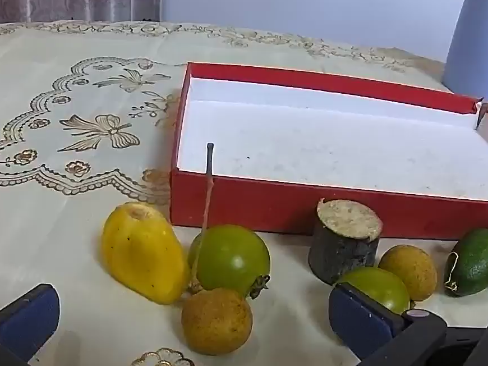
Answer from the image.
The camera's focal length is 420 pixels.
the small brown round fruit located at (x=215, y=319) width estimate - 2.7 cm
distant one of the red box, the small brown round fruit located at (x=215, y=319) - the red box
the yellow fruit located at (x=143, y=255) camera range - 17.3 cm
